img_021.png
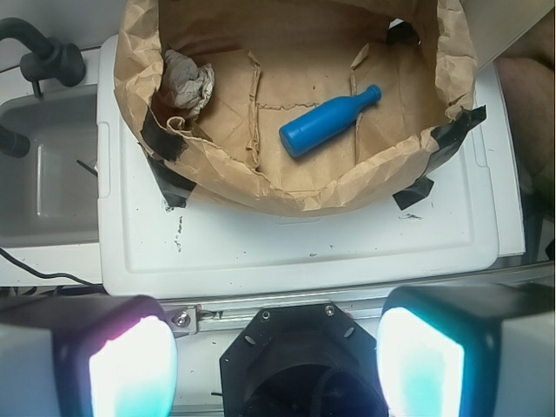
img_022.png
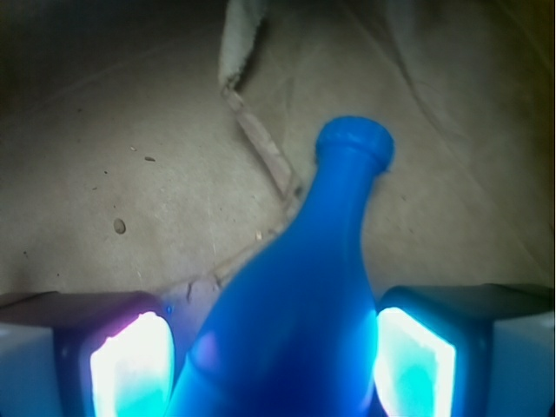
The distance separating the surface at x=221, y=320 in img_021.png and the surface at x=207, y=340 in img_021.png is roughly 2.6 centimetres.
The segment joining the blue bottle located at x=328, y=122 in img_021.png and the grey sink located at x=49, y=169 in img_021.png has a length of 31.1 centimetres.
